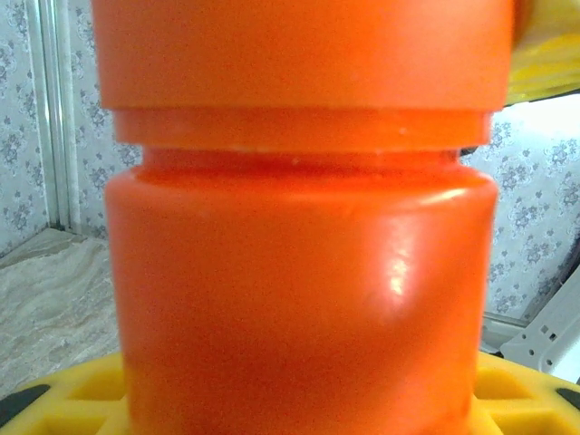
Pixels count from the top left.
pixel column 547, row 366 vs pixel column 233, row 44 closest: Pixel column 233, row 44
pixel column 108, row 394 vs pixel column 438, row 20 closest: Pixel column 438, row 20
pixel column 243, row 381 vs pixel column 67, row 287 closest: Pixel column 243, row 381
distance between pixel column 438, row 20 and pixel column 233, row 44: 2.4 cm
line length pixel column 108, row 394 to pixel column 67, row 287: 59.3 cm
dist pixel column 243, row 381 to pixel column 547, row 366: 42.8 cm
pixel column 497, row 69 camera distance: 4.6 cm
